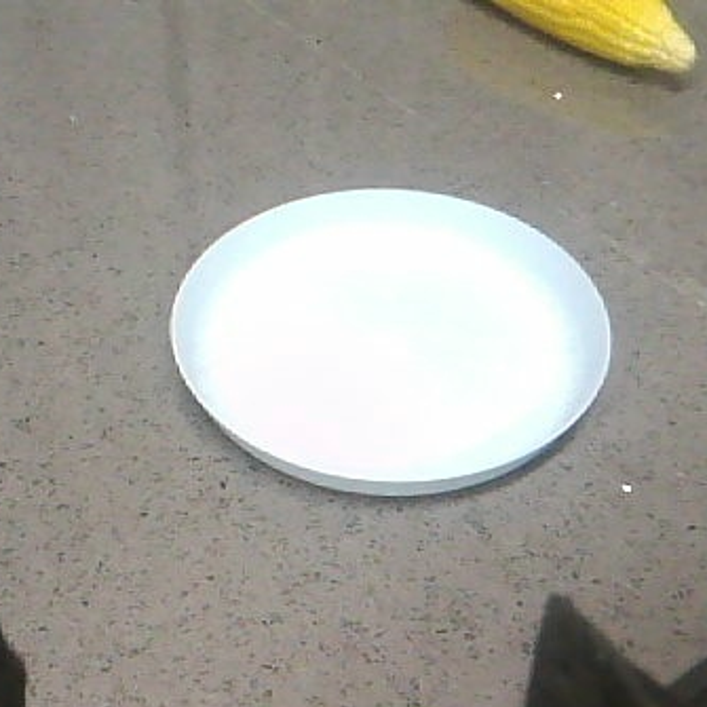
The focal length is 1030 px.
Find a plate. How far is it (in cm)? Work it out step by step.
Pixel: (387, 342)
Opposite edges: (174, 342), (610, 342)
Span in the image = 610 − 174 = 436 px
Physical span ≈ 17.9 cm
Distance = focal length × physical span ÷ span in the image = 1030 × 17.9 ÷ 436 = 42.3 cm
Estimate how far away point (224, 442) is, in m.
0.413
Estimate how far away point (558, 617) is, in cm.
10.9
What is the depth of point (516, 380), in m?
0.424
